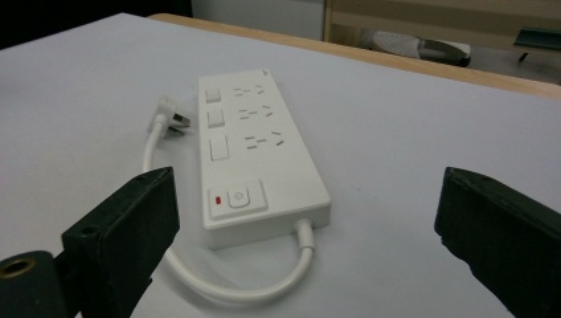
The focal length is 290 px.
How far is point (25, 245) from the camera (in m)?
0.20
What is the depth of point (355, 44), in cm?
187.6
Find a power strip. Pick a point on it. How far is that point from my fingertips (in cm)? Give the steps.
Where the fingertips would meet: at (302, 175), depth ≈ 11.2 cm
Power strip: at (263, 188), depth ≈ 20.1 cm
Ahead = object depth − fingertip depth = 20.1 − 11.2 = 8.9 cm
Right of the fingertips ≈ -2.0 cm
Down from the fingertips ≈ 1.4 cm
Distance = √(ahead² + right² + down²) = √(8.9² + (-2.0)² + 1.4²) = 9.2 cm
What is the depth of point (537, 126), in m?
0.29
